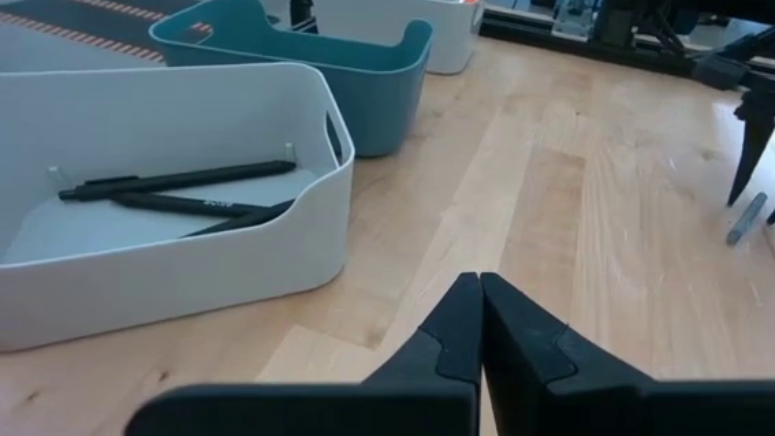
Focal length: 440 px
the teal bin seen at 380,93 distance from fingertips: 0.235 metres
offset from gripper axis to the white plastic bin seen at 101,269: left 0.153 metres, down 0.028 metres
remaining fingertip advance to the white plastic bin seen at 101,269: 0.069 metres
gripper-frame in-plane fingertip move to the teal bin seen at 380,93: left 0.054 metres, up 0.032 metres
